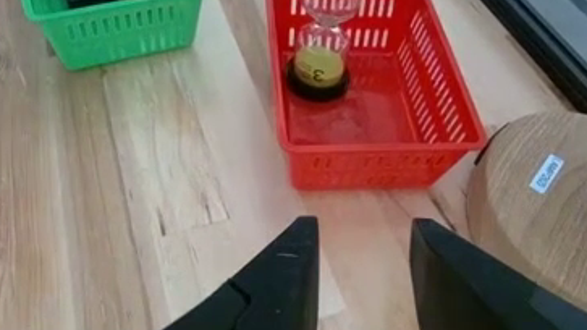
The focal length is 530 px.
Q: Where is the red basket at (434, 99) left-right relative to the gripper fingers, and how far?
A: right by 6.5 cm
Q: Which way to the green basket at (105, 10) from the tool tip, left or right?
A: left
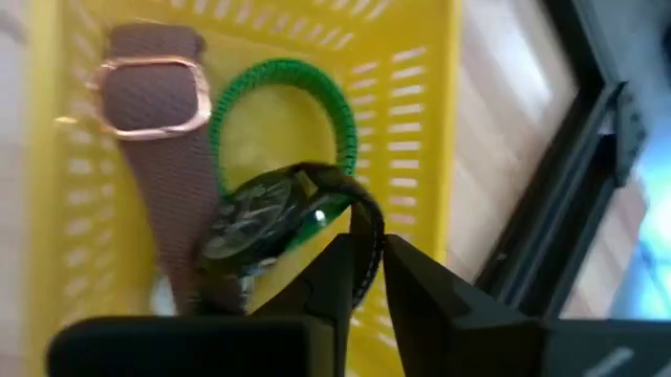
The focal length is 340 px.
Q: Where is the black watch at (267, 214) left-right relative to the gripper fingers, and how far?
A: left by 2.9 cm
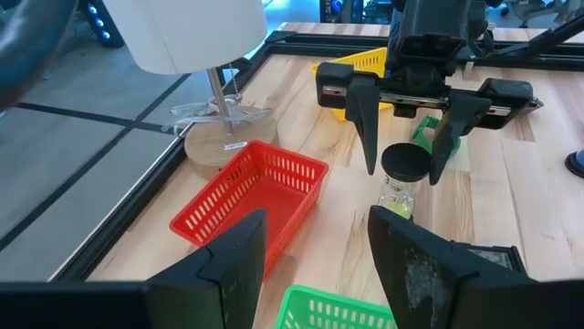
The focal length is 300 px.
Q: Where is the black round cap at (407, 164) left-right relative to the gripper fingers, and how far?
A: right by 9.4 cm
